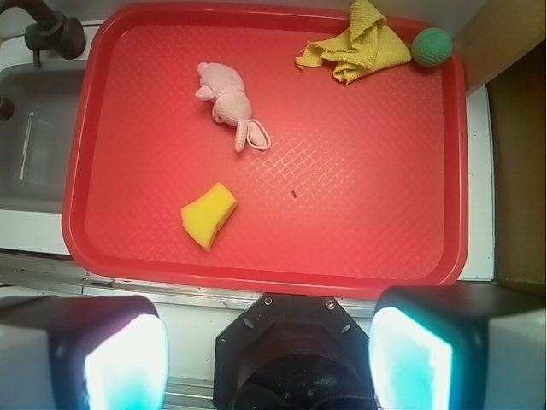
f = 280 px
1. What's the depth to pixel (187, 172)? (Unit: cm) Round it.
~29 cm
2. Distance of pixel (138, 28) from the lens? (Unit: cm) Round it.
~30 cm
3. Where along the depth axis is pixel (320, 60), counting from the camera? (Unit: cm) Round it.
~29 cm
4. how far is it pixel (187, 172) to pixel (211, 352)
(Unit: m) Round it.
~0.19 m
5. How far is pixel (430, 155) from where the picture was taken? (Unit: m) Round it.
~0.29 m
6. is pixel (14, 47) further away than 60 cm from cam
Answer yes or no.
No
